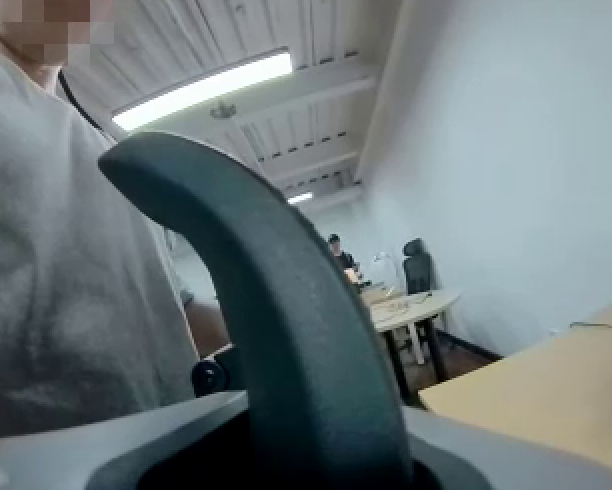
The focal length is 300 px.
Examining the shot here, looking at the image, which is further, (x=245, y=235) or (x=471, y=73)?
(x=471, y=73)

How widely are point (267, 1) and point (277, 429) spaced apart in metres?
2.355

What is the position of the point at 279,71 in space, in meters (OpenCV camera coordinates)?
(-0.158, -1.047, 1.671)

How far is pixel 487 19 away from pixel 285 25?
1.421 m

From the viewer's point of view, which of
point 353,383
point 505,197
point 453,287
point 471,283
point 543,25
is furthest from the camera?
point 453,287

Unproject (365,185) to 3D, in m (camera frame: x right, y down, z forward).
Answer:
(0.912, -0.929, 4.581)

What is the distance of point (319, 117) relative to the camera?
11.313 ft

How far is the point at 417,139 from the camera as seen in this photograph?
2444 millimetres

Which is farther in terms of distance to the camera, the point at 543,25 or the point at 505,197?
the point at 505,197

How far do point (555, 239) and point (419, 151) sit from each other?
1.498 m

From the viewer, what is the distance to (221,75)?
156.7 centimetres

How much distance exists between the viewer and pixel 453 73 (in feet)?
5.297

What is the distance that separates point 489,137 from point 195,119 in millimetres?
2343

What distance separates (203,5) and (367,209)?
369.0cm

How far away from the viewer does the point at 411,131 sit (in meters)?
2.510

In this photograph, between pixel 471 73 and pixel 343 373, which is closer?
pixel 343 373

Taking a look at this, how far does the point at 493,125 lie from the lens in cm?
144.9

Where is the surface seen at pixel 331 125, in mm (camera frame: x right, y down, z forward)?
(323, -1537, 3719)

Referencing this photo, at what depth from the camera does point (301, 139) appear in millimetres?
3894

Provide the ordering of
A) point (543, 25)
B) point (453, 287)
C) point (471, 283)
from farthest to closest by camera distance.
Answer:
point (453, 287), point (471, 283), point (543, 25)

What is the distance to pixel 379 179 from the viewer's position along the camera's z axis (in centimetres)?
388.0

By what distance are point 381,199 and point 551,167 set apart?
2.950m

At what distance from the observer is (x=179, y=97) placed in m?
1.620
